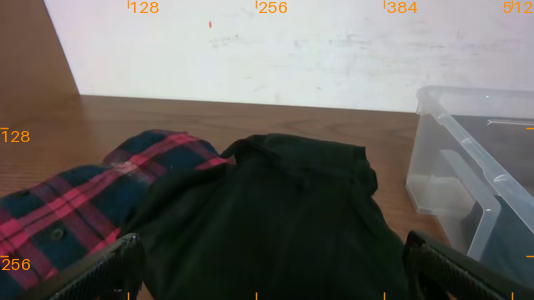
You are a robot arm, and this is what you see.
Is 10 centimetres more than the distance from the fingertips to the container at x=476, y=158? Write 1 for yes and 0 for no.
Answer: 0
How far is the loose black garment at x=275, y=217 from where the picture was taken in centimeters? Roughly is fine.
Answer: 27
